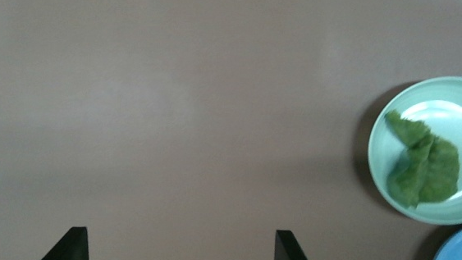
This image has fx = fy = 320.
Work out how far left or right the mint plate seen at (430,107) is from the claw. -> 327 millimeters right
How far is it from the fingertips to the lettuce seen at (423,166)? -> About 407 millimeters
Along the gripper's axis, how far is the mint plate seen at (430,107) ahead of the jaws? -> About 281 millimeters
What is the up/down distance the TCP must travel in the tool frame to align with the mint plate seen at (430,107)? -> 62 millimeters up
